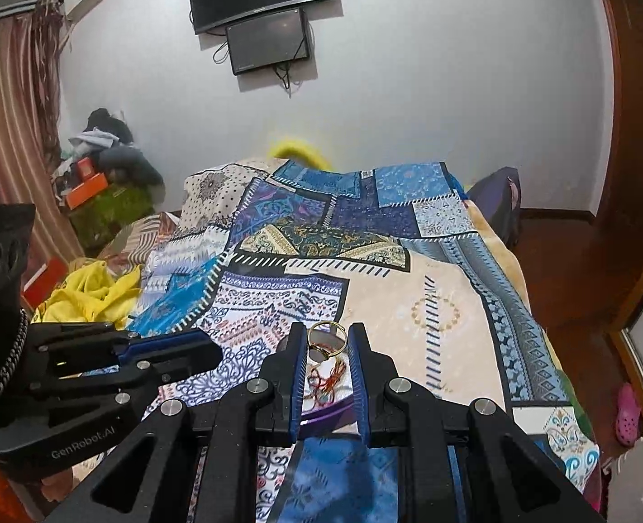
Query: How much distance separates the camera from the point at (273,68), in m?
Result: 1.151 metres.
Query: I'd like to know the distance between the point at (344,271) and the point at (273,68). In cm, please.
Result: 129.7 centimetres.
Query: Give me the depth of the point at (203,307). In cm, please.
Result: 34.1 centimetres.
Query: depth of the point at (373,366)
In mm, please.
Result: 90 millimetres.
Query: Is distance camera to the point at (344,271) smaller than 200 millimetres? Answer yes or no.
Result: No.
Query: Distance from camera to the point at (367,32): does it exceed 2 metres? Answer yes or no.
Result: No.
